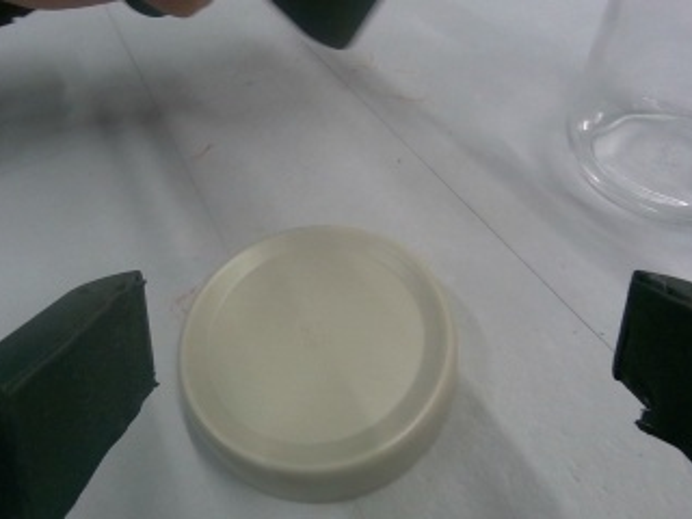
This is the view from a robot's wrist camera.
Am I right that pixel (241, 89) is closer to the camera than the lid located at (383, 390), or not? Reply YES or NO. NO.
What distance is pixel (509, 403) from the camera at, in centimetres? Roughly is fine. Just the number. 14
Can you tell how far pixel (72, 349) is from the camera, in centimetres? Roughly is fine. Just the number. 6
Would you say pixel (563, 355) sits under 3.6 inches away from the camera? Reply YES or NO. NO.
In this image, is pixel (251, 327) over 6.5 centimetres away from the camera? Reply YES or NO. YES.
